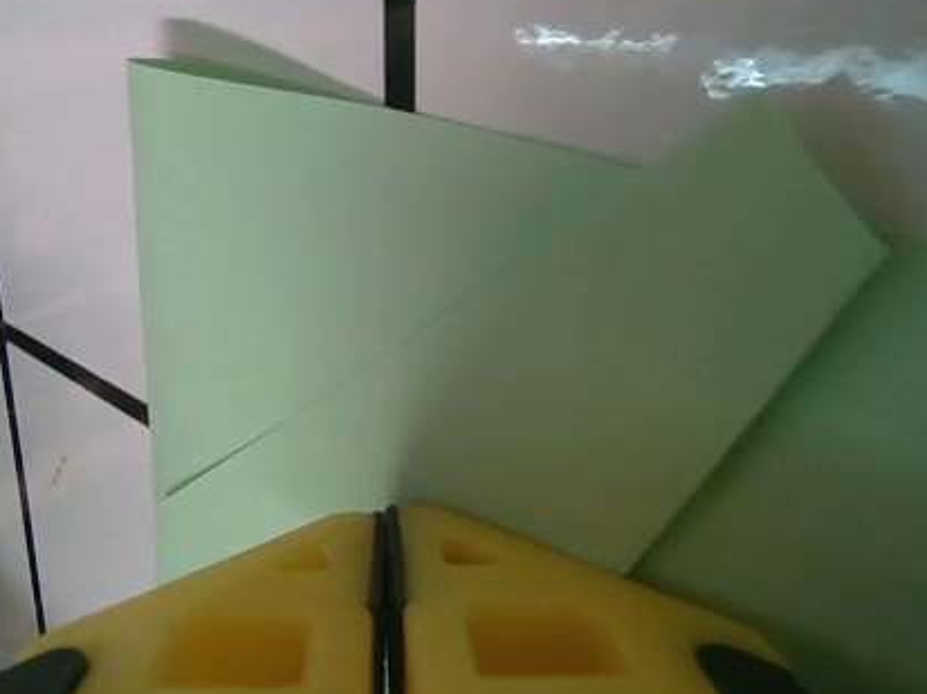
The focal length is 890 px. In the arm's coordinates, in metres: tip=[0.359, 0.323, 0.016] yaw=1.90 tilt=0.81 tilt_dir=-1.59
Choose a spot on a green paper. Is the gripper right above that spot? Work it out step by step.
Green paper: at (883, 524)
Spot straight below the gripper: (408, 546)
Offset right in the image ≈ 0.045 m
Offset up in the image ≈ 0.020 m
Image right, in the arm's axes = (cos(yaw), sin(yaw)) = (cos(1.90), sin(1.90)) = (-0.323, 0.946)
Image up, in the arm's axes = (-sin(yaw), cos(yaw)) = (-0.946, -0.323)
Move = offset right * image right + offset up * image up = 0.045 * (-0.323, 0.946) + 0.020 * (-0.946, -0.323) = (-0.033, 0.036) m
New position = tip + move = (0.359, 0.323) + (-0.033, 0.036) = (0.326, 0.359) m
Distance to move = sqrt((-0.033)^2 + 0.036^2) = 0.049 m
Lined up (within 0.02 m)? 0.049 >= 0.02, so no
